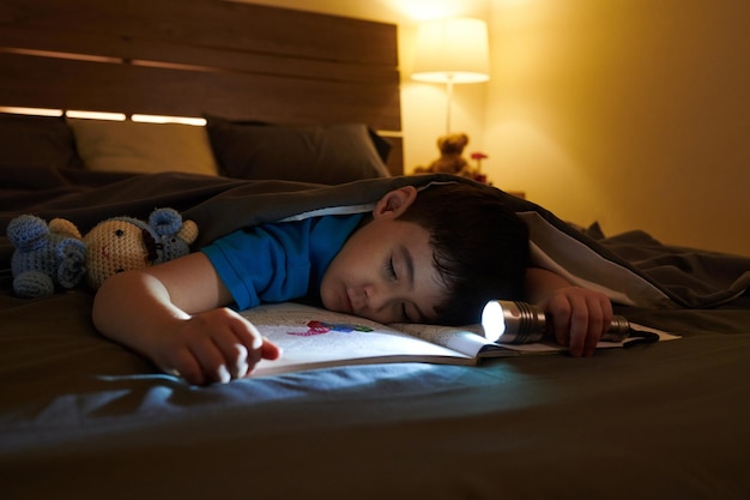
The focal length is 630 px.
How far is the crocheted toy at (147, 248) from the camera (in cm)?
93.0
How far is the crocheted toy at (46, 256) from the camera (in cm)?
88.4
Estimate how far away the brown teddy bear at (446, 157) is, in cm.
283.2
